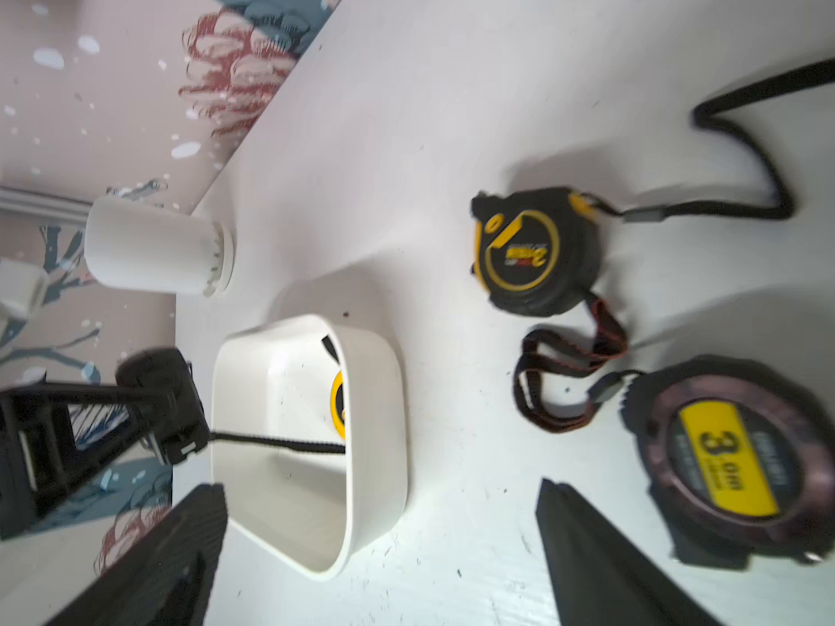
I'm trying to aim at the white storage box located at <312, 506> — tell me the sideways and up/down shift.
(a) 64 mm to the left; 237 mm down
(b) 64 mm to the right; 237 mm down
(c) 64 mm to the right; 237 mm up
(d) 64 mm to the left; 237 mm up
a
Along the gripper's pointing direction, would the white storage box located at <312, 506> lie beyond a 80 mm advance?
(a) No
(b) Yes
b
